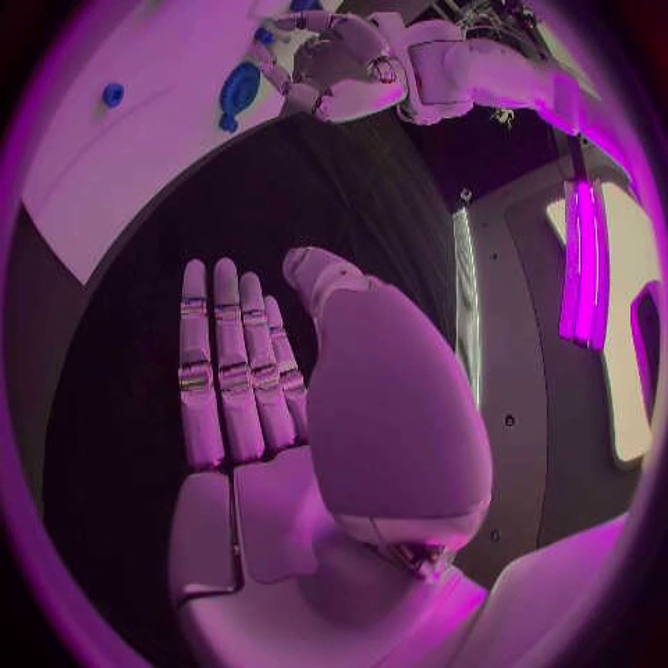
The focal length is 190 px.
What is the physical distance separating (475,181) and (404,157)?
4.434 feet

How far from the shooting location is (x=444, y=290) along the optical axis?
1632 mm

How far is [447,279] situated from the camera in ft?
5.67

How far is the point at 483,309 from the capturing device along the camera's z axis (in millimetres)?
1539

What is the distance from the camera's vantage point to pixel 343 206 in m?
0.80

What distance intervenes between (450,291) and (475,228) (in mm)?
951

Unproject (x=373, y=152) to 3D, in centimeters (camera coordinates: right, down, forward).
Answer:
(30.9, -98.7, 103.9)

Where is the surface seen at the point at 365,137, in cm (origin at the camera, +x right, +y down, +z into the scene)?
(25.1, -106.7, 100.2)

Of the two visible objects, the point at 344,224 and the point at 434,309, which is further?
the point at 434,309

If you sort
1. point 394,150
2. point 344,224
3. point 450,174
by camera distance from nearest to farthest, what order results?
1. point 344,224
2. point 394,150
3. point 450,174

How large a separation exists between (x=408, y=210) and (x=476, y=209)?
5.411 ft

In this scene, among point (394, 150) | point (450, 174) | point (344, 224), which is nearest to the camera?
point (344, 224)

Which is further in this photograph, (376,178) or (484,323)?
(484,323)

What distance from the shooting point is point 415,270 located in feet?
4.03

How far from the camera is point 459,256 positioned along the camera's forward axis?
6.626 ft

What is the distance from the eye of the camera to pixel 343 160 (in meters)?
0.83

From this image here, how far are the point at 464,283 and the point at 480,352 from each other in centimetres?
76.7

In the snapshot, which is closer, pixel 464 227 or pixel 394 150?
pixel 394 150

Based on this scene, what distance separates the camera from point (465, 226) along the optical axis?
203.3 centimetres

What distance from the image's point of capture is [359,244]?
865 mm

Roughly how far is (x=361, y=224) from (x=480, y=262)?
1809mm

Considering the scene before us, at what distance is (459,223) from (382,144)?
5.866 feet

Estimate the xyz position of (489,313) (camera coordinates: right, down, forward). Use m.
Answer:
(1.611, -0.146, 1.469)
